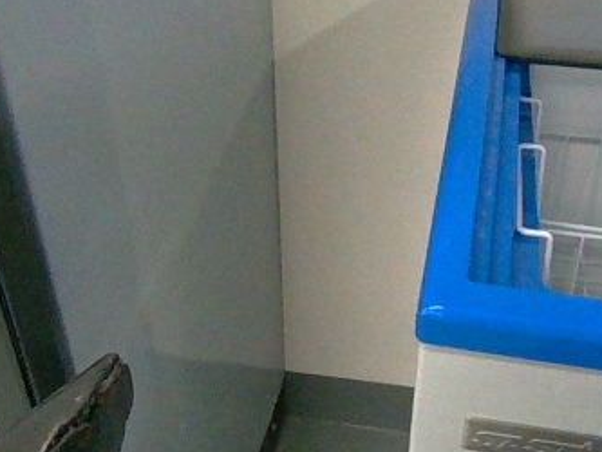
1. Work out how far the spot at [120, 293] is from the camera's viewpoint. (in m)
0.55
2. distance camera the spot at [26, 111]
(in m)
0.40
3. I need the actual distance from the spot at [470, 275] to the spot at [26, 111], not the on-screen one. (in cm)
25
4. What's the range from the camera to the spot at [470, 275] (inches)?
13
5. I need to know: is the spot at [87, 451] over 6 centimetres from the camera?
Yes.
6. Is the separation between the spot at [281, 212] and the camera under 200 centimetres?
Yes.
